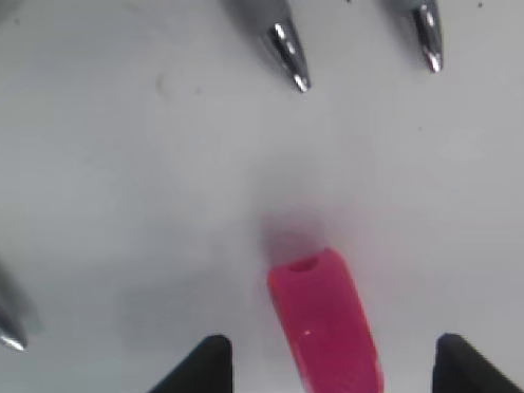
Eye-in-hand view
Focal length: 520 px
1. From the gripper's perspective, how far above or below its aim is the pink pencil sharpener? I need it in mm.
Target offset 11 mm up.
2. Depth estimate for the pink pencil sharpener, please. I need it in mm.
116 mm, roughly.
3. In which direction and by how much should the end effector translate sideways to align with the pink pencil sharpener? I need it in mm.
2 mm to the left, more or less.
